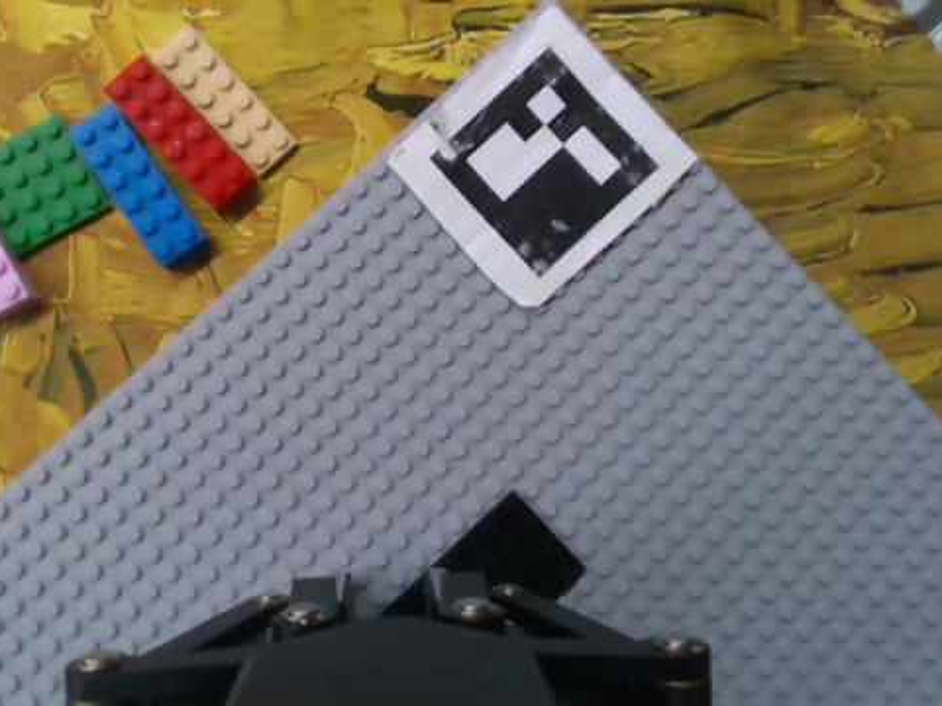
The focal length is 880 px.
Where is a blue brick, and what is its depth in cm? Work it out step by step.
Pixel: (112, 150)
Edges: (90, 118), (188, 260)
Size in the image = √((188 - 90)² + (260 - 118)²) = 173 px
Actual size ≈ 5.1 cm
Depth = focal length · actual size / size in the image = 880 · 5.1 / 173 = 25.9 cm
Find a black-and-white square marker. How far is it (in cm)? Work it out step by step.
Pixel: (540, 157)
Edges: (454, 235), (625, 80)
Size in the image = √((625 - 454)² + (235 - 80)²) = 231 px
Actual size ≈ 7.2 cm
Depth = focal length · actual size / size in the image = 880 · 7.2 / 231 = 27.4 cm
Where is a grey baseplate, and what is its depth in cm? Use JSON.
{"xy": [787, 526], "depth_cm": 27.4}
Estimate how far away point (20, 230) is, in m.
0.268
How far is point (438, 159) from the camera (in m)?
0.274
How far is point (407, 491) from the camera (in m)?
0.271
